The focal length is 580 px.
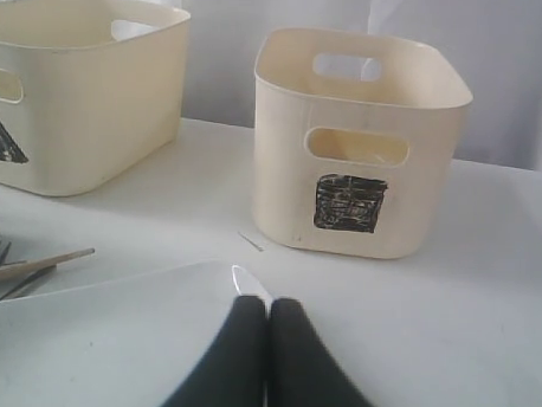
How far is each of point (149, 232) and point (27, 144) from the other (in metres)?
0.136

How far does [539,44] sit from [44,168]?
58.0 centimetres

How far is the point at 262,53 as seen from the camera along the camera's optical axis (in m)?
0.544

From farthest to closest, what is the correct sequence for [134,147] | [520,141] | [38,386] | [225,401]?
1. [520,141]
2. [134,147]
3. [38,386]
4. [225,401]

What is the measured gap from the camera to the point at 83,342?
39.4cm

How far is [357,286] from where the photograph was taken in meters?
0.476

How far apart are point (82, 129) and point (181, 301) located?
0.196 m

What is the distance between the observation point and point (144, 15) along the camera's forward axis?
0.676m

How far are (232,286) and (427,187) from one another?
0.175 m

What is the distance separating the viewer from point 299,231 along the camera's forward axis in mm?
504

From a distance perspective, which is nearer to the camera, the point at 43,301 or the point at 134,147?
the point at 43,301

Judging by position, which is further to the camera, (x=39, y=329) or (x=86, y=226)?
(x=86, y=226)

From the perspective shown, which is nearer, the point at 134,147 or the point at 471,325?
the point at 471,325

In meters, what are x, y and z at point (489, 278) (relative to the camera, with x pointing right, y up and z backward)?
(0.185, -0.063, -0.501)

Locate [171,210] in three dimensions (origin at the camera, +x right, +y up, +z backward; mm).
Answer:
(-97, -6, -562)

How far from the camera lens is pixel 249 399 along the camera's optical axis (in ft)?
0.263

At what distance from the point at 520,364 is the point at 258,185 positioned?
24.4 centimetres

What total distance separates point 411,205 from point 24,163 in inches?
13.85

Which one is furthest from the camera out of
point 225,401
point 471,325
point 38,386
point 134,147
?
point 134,147

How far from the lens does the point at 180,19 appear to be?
658 millimetres

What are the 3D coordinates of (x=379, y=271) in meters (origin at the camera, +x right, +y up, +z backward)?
(0.092, -0.057, -0.497)

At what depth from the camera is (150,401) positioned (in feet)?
1.164

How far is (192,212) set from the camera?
561 millimetres
